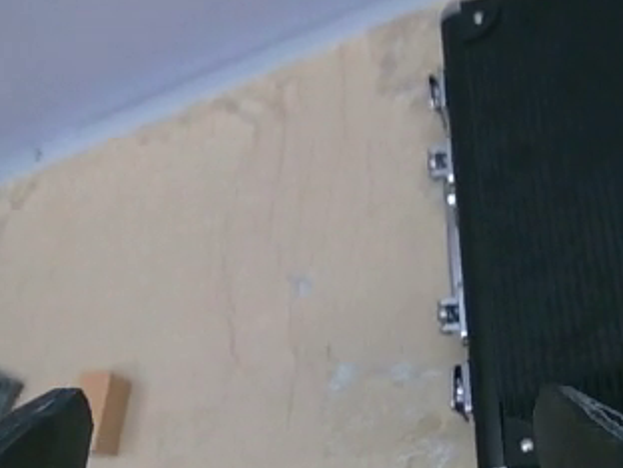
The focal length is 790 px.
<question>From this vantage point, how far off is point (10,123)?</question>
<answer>644 millimeters</answer>
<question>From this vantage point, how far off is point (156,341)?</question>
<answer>525 millimeters</answer>
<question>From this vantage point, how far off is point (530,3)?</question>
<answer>465 millimeters</answer>
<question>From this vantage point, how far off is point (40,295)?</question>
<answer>579 millimeters</answer>
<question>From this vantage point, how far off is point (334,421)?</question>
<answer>457 millimeters</answer>
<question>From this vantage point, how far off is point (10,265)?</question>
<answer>602 millimeters</answer>
